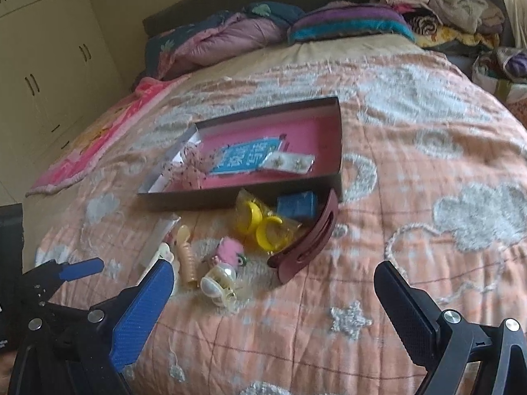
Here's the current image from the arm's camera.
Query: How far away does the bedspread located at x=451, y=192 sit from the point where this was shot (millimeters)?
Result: I'd say 235 mm.
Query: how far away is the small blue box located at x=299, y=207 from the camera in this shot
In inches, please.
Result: I'd say 10.2 in.
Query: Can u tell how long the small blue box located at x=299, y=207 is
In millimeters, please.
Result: Approximately 44 mm.
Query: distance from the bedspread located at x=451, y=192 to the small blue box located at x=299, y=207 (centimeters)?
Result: ~17.9 cm
